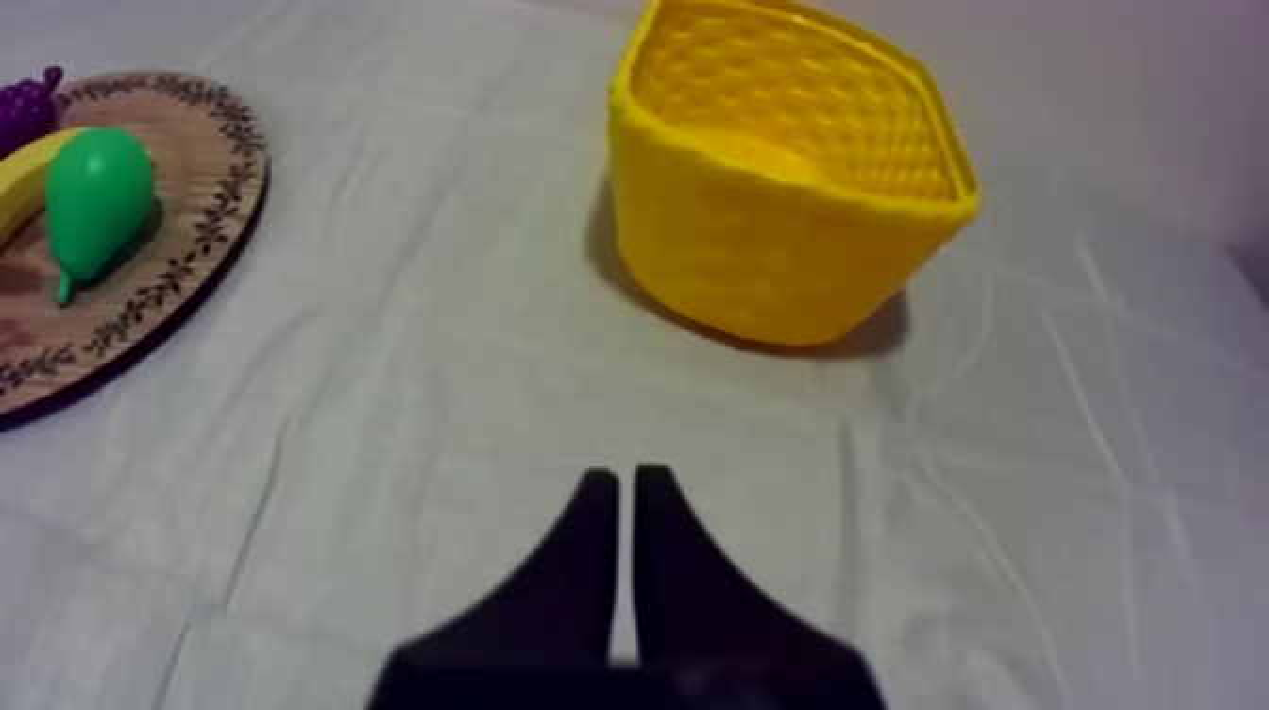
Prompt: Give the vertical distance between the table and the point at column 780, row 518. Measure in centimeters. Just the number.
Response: 0.0

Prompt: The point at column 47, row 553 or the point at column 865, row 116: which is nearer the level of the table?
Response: point at column 47, row 553

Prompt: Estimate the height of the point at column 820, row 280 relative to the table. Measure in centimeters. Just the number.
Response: 5.7

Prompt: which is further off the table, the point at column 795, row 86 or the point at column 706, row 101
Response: point at column 795, row 86

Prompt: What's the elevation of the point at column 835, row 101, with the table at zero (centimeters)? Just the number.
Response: 5.3

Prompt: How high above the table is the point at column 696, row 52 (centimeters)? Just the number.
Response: 6.1

